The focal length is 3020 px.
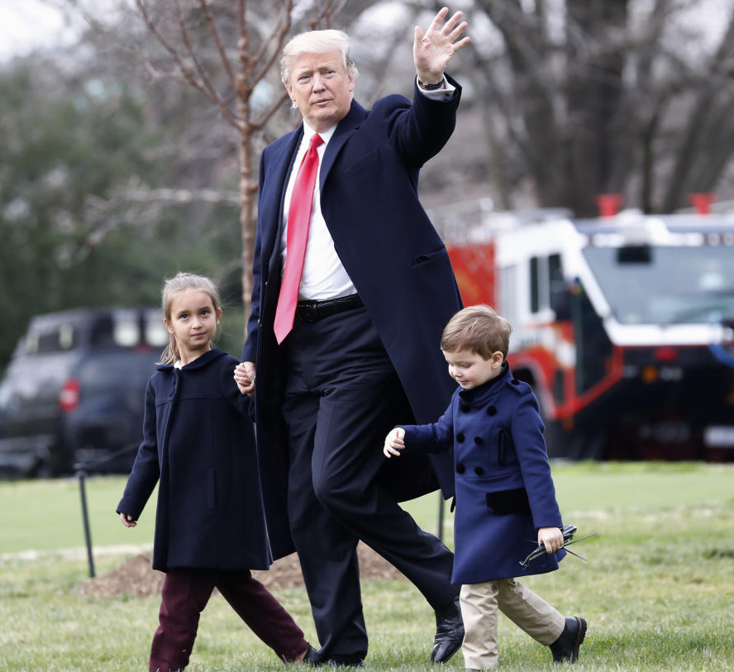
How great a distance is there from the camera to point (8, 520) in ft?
83.0

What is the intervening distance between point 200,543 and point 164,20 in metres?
9.13

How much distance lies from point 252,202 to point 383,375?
580 cm

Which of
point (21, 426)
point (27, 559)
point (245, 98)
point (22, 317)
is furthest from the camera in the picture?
point (22, 317)

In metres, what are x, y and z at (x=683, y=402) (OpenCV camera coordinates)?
(3.55, 0.75, 33.86)

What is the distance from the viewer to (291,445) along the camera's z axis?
1060cm

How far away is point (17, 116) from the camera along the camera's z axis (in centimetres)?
5337

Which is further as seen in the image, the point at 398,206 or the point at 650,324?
the point at 650,324

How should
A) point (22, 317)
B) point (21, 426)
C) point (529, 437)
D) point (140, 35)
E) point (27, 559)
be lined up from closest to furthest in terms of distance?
1. point (529, 437)
2. point (27, 559)
3. point (140, 35)
4. point (21, 426)
5. point (22, 317)

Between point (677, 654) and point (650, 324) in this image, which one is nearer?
point (677, 654)

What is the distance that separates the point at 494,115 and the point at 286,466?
38.1m

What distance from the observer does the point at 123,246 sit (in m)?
56.1

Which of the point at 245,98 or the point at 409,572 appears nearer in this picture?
the point at 409,572

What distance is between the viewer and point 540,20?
4178cm

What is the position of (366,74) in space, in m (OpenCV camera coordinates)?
(0.00, -2.97, 34.30)

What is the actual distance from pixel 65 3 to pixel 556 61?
875 inches

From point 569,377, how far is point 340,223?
2438cm

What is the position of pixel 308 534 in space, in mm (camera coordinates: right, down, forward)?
(-200, 682, 10384)

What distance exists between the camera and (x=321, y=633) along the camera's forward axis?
33.7ft

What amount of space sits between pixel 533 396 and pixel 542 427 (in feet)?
0.48

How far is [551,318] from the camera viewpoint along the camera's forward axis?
118ft

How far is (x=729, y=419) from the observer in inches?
1360

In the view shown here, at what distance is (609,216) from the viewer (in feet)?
121
